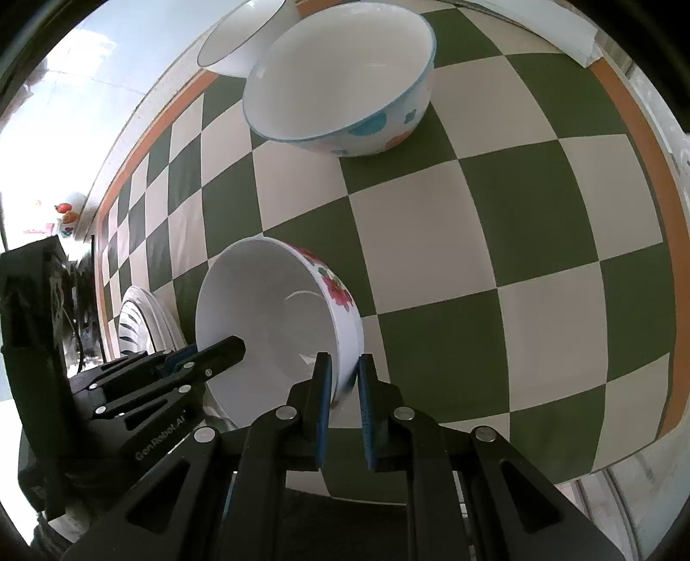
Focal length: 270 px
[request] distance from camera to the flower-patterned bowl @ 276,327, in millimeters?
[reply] 182 mm.
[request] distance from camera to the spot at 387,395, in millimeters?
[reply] 88 mm.
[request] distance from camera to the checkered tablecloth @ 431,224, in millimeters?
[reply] 150 mm.
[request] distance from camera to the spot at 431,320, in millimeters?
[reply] 154 mm.
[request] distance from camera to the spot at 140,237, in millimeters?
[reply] 308 mm.
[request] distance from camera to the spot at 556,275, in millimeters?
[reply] 120 mm.
